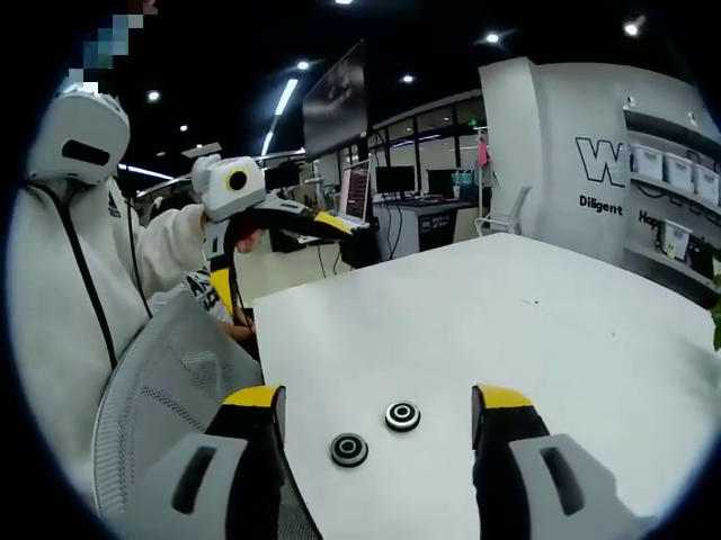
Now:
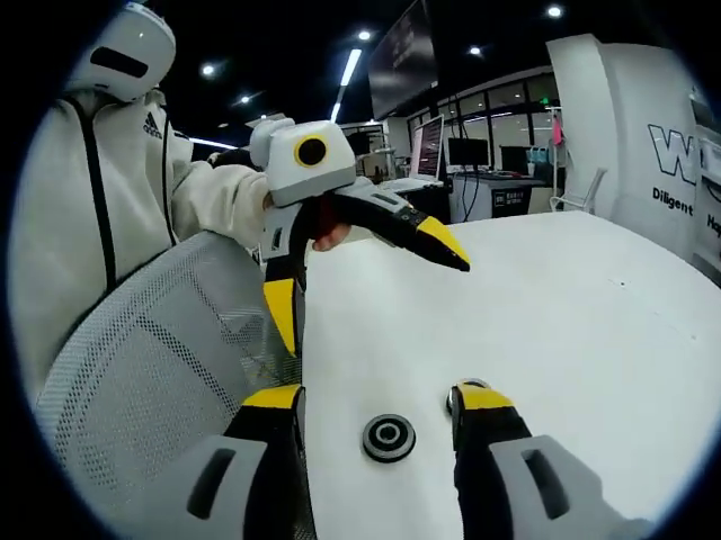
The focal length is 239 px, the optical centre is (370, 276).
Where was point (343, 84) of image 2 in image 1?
[277, 114]
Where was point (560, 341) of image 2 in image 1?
[475, 361]
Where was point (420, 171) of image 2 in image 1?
[348, 212]
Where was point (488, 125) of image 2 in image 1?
[415, 150]
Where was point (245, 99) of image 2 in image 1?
[181, 128]
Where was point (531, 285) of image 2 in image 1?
[449, 316]
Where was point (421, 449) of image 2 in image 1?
[373, 456]
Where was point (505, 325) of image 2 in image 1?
[427, 354]
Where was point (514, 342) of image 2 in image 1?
[435, 367]
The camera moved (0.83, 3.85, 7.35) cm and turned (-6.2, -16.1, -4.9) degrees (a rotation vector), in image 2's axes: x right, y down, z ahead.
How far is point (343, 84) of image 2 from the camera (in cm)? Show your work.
Match in image 1: (277, 114)
Lens distortion: too large to triangulate
Estimated depth ≈ 290.6 cm
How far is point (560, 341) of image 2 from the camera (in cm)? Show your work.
Match in image 1: (475, 361)
Lens distortion: too large to triangulate
Estimated depth ≈ 22.1 cm
